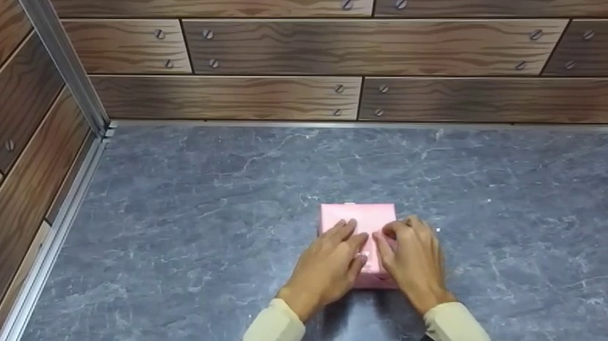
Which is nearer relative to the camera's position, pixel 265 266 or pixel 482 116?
pixel 265 266

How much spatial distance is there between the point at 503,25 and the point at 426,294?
0.52 m

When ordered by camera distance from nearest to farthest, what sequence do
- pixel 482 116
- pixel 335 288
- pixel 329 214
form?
pixel 335 288 → pixel 329 214 → pixel 482 116

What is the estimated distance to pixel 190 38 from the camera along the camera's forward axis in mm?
757

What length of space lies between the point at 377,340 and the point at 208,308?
26.2cm

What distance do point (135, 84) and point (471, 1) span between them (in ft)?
2.24

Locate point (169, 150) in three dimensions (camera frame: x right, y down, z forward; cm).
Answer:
(-28.6, -4.2, 82.7)

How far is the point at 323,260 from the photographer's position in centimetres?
52.3

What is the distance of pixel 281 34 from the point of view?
2.461 ft

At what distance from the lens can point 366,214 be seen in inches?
25.46

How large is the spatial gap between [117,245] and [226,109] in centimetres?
37.7

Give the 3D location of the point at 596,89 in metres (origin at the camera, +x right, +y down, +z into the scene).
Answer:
(0.607, -0.169, 0.847)

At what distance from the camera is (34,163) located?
706 mm

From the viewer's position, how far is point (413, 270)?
1.709 feet

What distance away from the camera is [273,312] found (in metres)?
0.46

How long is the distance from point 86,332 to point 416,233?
1.692 ft

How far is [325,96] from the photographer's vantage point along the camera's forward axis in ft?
2.81

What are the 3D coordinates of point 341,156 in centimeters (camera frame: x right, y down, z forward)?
(7.6, -2.9, 81.5)

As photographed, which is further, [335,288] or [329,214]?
[329,214]

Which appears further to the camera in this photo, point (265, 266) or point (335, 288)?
point (265, 266)

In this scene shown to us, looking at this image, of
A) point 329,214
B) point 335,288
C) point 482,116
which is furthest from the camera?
point 482,116

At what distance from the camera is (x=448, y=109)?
87.5 centimetres

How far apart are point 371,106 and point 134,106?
53.9 centimetres
